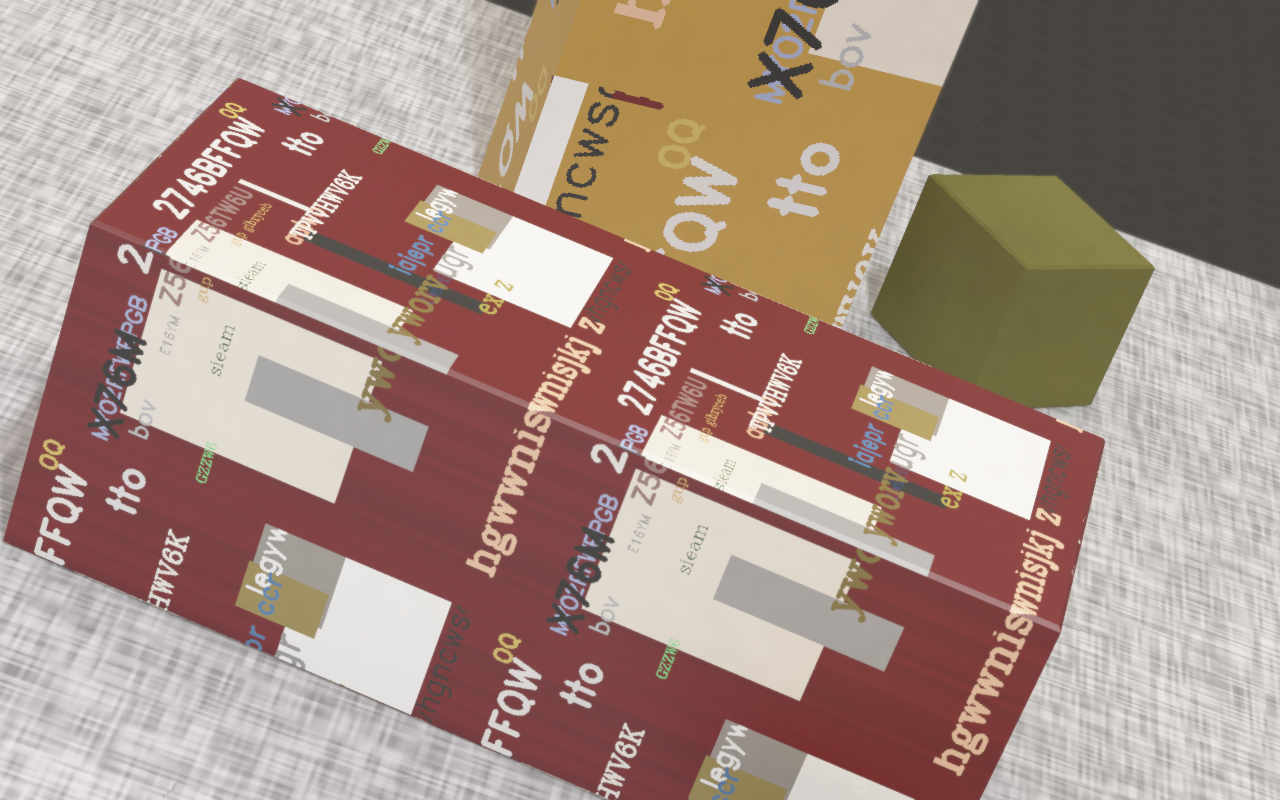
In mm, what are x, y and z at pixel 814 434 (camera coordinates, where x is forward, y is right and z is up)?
(585, 32, -6)

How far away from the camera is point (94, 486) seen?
0.59 meters

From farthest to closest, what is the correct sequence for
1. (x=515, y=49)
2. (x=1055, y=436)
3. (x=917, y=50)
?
(x=515, y=49) → (x=917, y=50) → (x=1055, y=436)

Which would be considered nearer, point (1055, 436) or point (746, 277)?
point (1055, 436)

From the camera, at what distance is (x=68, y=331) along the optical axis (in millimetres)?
576

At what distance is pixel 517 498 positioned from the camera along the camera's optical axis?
0.57 meters

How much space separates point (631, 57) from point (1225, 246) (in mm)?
1838

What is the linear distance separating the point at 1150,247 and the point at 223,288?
1.292ft

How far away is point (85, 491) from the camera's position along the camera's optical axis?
0.59m

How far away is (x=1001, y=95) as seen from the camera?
262.3 cm

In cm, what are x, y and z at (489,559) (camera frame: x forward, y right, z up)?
(57.6, -2.7, -2.9)

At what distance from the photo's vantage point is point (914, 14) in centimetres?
73.5

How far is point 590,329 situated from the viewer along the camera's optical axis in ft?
1.94

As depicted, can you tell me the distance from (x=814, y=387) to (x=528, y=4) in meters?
1.89

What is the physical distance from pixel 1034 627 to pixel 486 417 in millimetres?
104

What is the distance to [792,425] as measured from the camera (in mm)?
585

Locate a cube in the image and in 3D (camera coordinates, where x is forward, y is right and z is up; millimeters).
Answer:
(1012, 287), at (755, 89, 27)

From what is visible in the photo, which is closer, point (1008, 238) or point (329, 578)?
point (329, 578)
